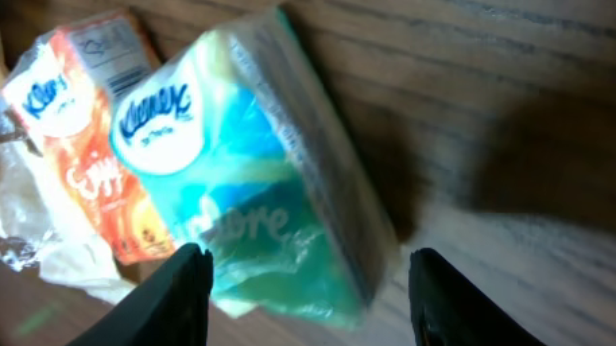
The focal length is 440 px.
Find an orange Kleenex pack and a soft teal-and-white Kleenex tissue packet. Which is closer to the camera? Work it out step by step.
Orange Kleenex pack: at (85, 63), depth ≈ 12.2 cm
Soft teal-and-white Kleenex tissue packet: at (232, 143), depth ≈ 9.2 cm
Depths: 9.2 < 12.2
Closer: soft teal-and-white Kleenex tissue packet
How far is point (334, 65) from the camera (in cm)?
10.9
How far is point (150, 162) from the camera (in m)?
0.103
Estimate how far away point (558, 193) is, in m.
0.092
